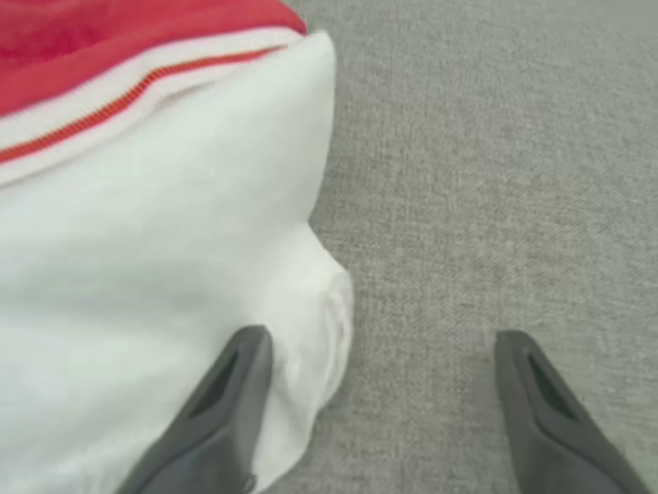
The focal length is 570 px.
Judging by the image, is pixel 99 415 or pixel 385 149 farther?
pixel 385 149

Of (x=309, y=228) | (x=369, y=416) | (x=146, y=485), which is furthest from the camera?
(x=309, y=228)

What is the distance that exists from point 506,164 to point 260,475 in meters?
0.10

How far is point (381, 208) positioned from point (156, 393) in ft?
0.20

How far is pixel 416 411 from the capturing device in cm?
9.4

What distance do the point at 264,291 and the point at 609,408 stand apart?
6.7 cm

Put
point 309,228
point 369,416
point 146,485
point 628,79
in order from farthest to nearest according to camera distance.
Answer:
1. point 628,79
2. point 309,228
3. point 369,416
4. point 146,485

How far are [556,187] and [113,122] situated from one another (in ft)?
0.33

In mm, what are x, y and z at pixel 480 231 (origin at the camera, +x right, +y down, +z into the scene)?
(34, -3, 125)

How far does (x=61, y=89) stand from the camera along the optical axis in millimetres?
117

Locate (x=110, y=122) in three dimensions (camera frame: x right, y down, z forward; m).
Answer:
(-0.043, -0.024, 0.116)

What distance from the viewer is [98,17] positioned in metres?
0.13

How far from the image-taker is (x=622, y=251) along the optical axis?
0.419 ft

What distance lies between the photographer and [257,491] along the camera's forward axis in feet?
0.27

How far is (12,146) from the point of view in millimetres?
107

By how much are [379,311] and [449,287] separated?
0.054 feet

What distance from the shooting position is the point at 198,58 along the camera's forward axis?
131mm

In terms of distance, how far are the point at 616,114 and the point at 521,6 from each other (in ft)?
0.23

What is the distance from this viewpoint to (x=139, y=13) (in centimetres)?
13.8

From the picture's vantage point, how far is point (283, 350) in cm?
9.6

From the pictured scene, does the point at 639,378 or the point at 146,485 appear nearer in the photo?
the point at 146,485

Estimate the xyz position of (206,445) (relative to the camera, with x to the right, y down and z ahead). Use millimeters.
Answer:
(-17, 27, 76)

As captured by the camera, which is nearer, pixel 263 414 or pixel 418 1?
pixel 263 414
